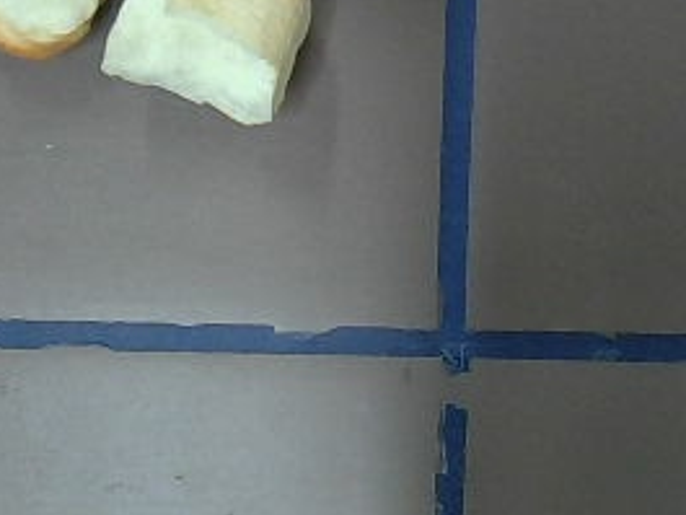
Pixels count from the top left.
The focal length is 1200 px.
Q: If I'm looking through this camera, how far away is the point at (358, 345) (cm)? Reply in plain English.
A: Roughly 41.9 centimeters from the viewpoint.
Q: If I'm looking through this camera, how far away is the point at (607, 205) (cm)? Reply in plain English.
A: Roughly 41.2 centimeters from the viewpoint.
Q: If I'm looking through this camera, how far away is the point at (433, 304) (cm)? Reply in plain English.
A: Roughly 41.7 centimeters from the viewpoint.
